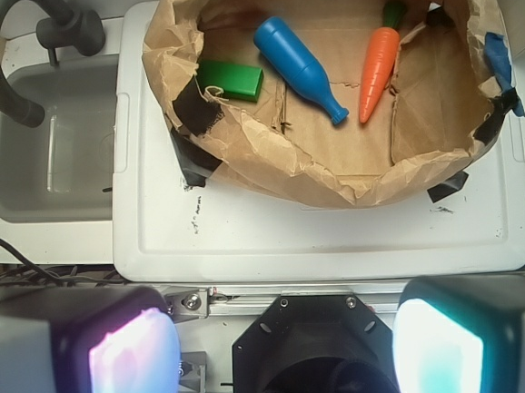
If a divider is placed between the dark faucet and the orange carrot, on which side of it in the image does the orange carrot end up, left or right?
Right.
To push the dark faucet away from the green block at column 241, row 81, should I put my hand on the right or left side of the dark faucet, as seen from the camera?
Right.
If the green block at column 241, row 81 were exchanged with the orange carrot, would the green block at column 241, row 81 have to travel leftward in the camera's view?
No.
